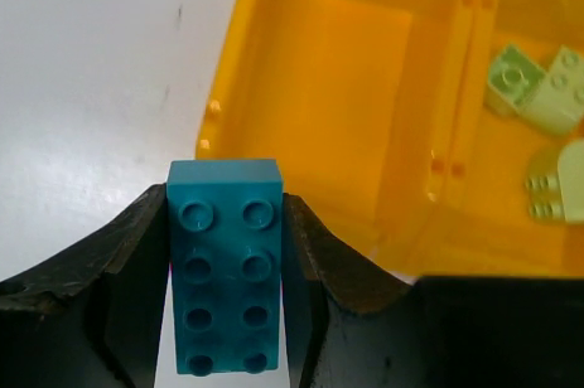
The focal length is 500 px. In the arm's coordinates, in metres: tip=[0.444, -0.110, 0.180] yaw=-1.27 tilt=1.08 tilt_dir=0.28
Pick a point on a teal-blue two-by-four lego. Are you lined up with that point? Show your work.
Teal-blue two-by-four lego: pixel (223, 277)
Going straight down, the gripper lands at: (225, 204)
Error right in the image ≈ 0.000 m
Error up in the image ≈ -0.020 m
Image right, in the arm's axes = (cos(yaw), sin(yaw)) = (cos(-1.27), sin(-1.27)) = (0.296, -0.955)
Image up, in the arm's axes = (-sin(yaw), cos(yaw)) = (0.955, 0.296)
Move = error right × image right + error up × image up = 0.000 × (0.296, -0.955) + (-0.020) × (0.955, 0.296) = (-0.019, -0.006) m
Goal = tip + move = (0.444, -0.110) + (-0.019, -0.006) = (0.425, -0.116) m
Length of the move = √((-0.019)² + (-0.006)²) = 0.01992 m
Lined up (within 0.02 m)? 0.01992 < 0.02, so yes
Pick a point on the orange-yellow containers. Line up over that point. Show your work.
Orange-yellow containers: pixel (341, 93)
Going straight down, the gripper lands at: (225, 204)
Error right in the image ≈ 0.073 m
Error up in the image ≈ 0.085 m
Image right, in the arm's axes = (cos(yaw), sin(yaw)) = (cos(-1.27), sin(-1.27)) = (0.296, -0.955)
Image up, in the arm's axes = (-sin(yaw), cos(yaw)) = (0.955, 0.296)
Move = error right × image right + error up × image up = 0.073 × (0.296, -0.955) + 0.085 × (0.955, 0.296) = (0.103, -0.045) m
Goal = tip + move = (0.444, -0.110) + (0.103, -0.045) = (0.547, -0.155) m
Length of the move = √(0.103² + (-0.045)²) = 0.112 m
Lined up before the move (within 0.02 m)? 0.112 ≥ 0.02, so no
